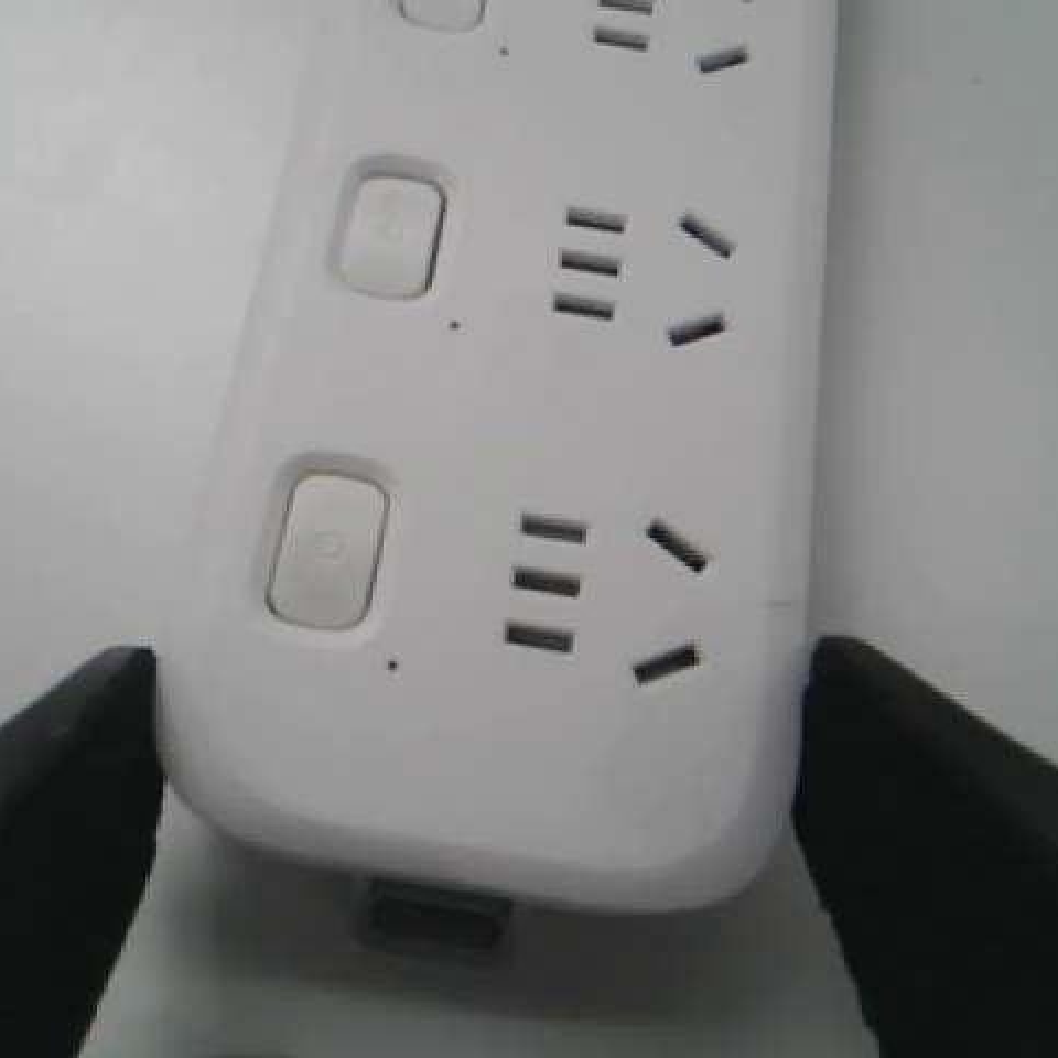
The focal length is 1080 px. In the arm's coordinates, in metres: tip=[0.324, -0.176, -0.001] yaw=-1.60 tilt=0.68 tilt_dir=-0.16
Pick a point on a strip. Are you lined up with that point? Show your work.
Strip: at (497, 441)
Spot straight below the gripper: (484, 769)
Error right in the image ≈ 0.000 m
Error up in the image ≈ 0.035 m
Image right, in the arm's axes = (cos(yaw), sin(yaw)) = (cos(-1.60), sin(-1.60)) = (-0.029, -1.000)
Image up, in the arm's axes = (-sin(yaw), cos(yaw)) = (1.000, -0.029)
Move = error right · image right + error up · image up = 0.000 · (-0.029, -1.000) + 0.035 · (1.000, -0.029) = (0.035, -0.001) m
Goal = tip + move = (0.324, -0.176) + (0.035, -0.001) = (0.359, -0.177) m
Length of the move = √(0.035² + (-0.001)²) = 0.035 m
Lined up (within 0.02 m)? 0.035 ≥ 0.02, so no
